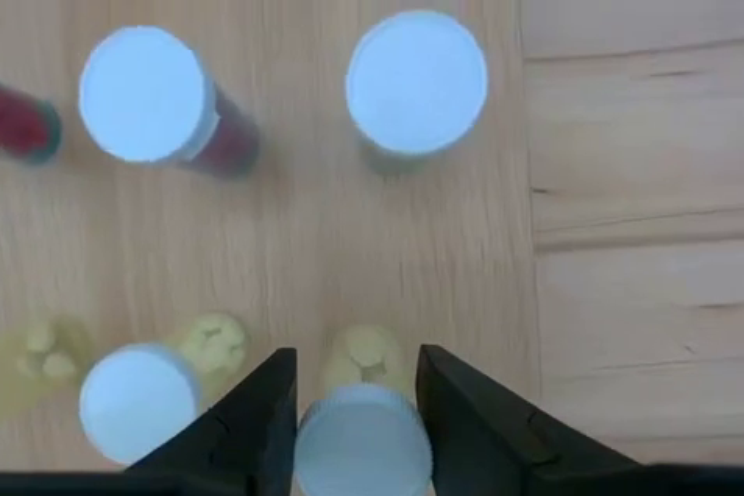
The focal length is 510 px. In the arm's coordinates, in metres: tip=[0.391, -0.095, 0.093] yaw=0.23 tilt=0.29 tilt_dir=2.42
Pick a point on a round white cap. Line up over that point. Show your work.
Round white cap: at (364, 449)
Spot straight below the gripper: (353, 370)
Error right in the picture ~ 0.003 m
Error up in the picture ~ -0.008 m
Picture right, in the arm's axes = (cos(yaw), sin(yaw)) = (cos(0.23), sin(0.23)) = (0.974, 0.228)
Picture up, in the arm's axes = (-sin(yaw), cos(yaw)) = (-0.228, 0.974)
Move = error right * picture right + error up * picture up = 0.003 * (0.974, 0.228) + (-0.008) * (-0.228, 0.974) = (0.005, -0.007) m
Target = tip + move = (0.391, -0.095) + (0.005, -0.007) = (0.396, -0.102) m
Distance to move = sqrt(0.005**2 + (-0.007)**2) = 0.009 m
Lined up already (within 0.02 m)? 0.009 < 0.02, so yes
